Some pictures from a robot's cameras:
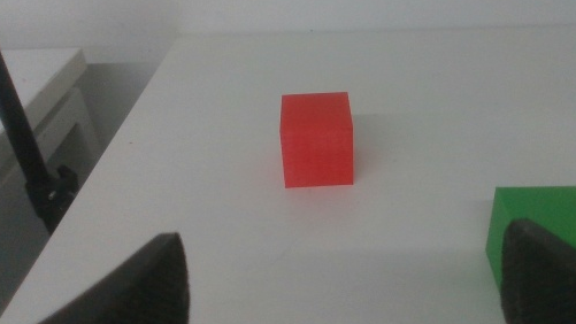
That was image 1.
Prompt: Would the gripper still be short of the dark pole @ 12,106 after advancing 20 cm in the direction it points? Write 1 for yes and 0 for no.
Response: 1

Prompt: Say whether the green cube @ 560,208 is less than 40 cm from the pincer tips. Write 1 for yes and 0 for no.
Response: 1

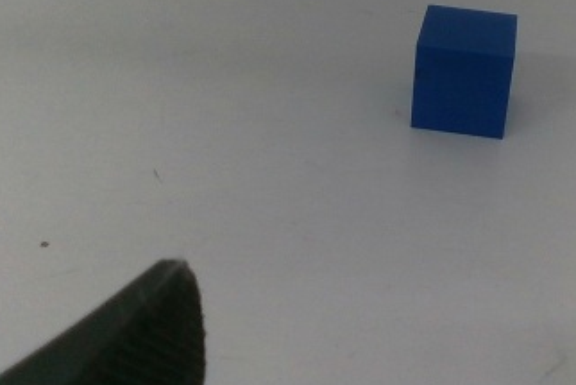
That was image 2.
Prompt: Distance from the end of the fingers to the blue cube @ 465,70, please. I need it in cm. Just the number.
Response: 30.6

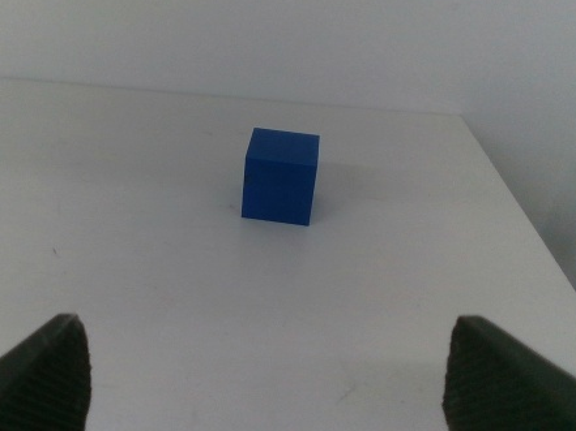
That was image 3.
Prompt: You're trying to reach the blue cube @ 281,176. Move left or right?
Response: right

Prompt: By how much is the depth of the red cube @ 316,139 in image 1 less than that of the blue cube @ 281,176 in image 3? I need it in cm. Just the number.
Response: 6.4

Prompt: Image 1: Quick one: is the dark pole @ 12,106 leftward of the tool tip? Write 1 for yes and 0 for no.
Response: 1

